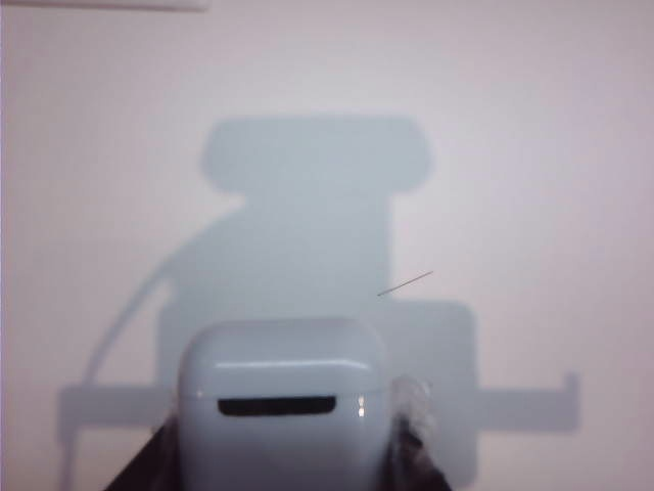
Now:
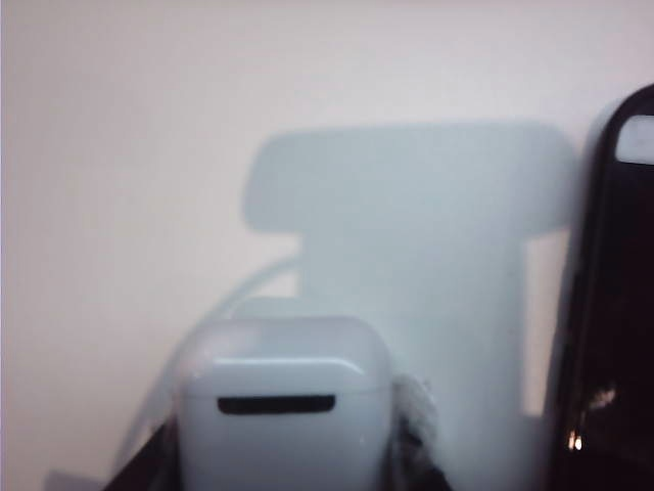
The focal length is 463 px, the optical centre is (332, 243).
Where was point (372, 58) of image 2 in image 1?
out of view
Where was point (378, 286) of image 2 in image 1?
out of view
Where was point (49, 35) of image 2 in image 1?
out of view
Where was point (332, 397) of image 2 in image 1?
moved
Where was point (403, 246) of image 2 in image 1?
out of view
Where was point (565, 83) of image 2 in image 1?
out of view
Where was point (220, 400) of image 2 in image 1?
moved
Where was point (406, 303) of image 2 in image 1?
out of view
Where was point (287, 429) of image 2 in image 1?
moved
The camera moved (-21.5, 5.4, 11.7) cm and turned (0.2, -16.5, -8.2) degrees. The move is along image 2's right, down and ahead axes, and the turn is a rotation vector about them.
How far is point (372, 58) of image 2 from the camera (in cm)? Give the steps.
Match in image 1: out of view, so can't triangulate
Depth by eye ≈ 12.3 cm
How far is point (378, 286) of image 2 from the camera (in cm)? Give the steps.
Match in image 1: out of view, so can't triangulate
Depth by eye ≈ 11.3 cm
